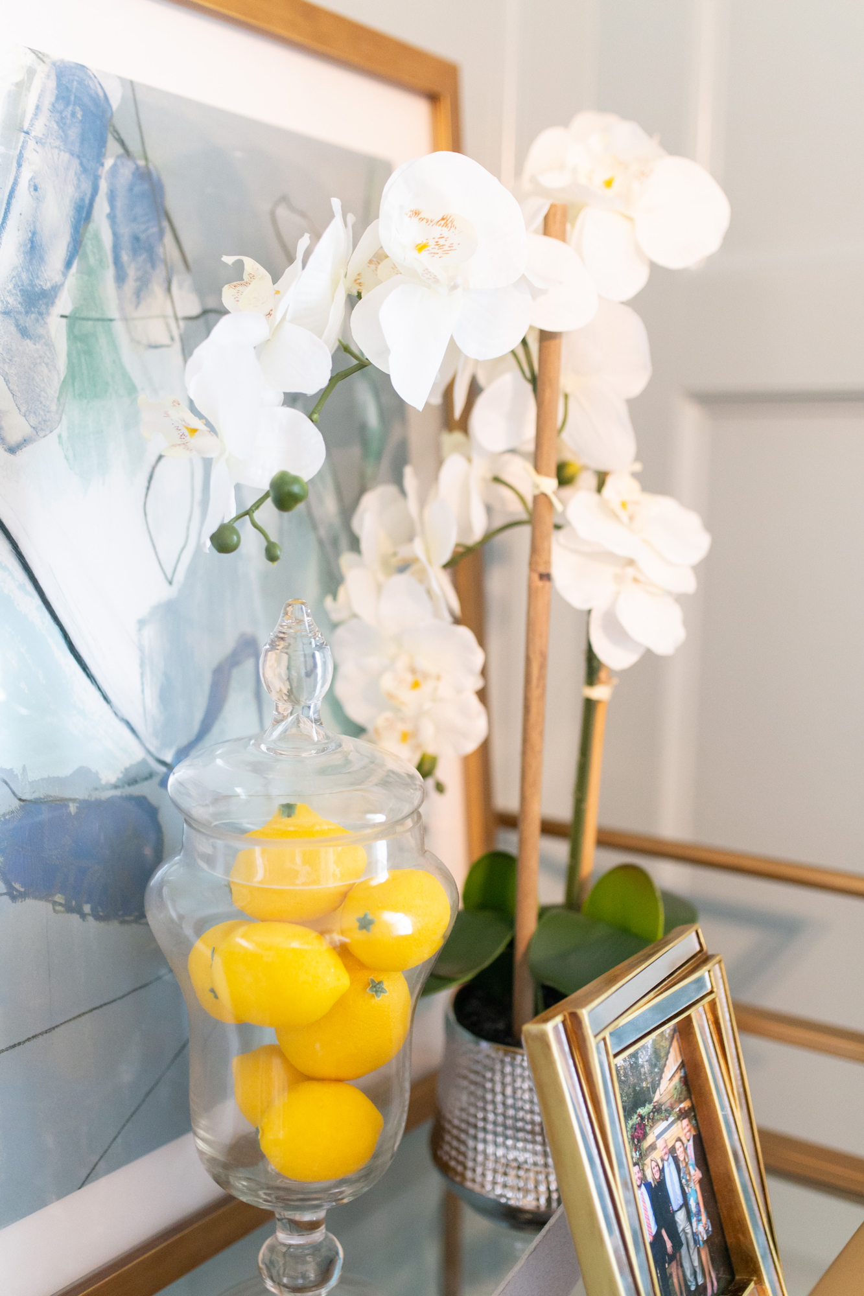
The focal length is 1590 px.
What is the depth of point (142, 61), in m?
0.852
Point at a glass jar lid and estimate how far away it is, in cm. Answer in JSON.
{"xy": [297, 757], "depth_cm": 83.7}
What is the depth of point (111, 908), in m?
0.868
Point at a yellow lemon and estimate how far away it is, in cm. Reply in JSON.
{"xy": [295, 868], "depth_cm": 78.6}
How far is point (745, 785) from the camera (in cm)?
111.4
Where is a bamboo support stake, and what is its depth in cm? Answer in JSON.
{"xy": [538, 662], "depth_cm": 94.2}
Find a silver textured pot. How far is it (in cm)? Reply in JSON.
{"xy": [492, 1130], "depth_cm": 96.1}
